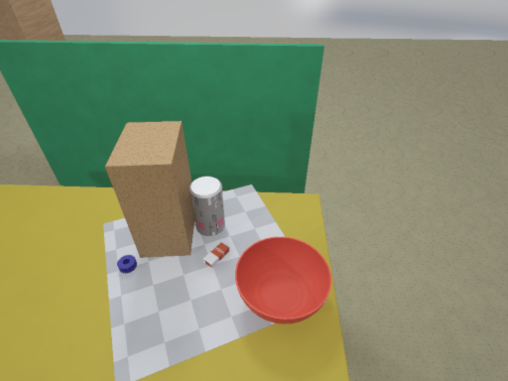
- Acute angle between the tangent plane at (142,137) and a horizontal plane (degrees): 0
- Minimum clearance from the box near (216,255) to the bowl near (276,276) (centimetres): 7.1
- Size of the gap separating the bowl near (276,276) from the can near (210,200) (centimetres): 11.1
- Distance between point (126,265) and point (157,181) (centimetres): 20.9
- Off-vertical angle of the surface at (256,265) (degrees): 35
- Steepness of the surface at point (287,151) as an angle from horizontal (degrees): 90
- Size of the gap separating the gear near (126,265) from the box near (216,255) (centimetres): 13.4
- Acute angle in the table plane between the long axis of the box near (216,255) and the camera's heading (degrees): 37
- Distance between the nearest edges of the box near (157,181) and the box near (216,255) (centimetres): 3.4
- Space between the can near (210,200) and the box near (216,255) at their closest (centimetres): 3.0
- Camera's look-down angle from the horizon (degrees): 41
